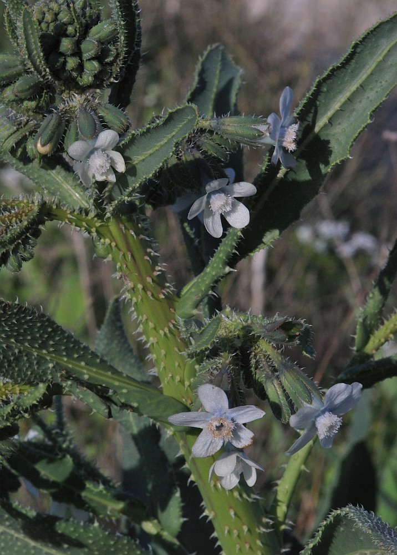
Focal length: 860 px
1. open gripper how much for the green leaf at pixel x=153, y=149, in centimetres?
0.7
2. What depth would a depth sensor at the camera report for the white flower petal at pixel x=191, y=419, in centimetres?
14.5
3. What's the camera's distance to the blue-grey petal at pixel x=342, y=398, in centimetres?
14.6
